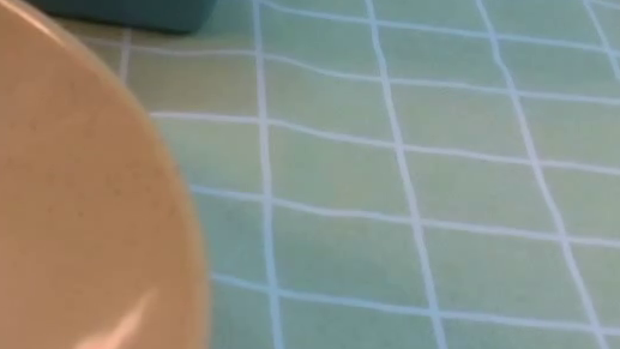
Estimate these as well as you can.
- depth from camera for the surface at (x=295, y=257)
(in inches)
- 12.0 in.
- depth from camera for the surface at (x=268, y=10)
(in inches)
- 16.0 in.
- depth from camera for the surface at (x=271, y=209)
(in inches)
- 12.5 in.
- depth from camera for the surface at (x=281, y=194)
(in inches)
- 12.7 in.
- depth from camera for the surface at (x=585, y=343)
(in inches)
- 11.7 in.
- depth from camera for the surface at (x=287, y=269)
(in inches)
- 11.8 in.
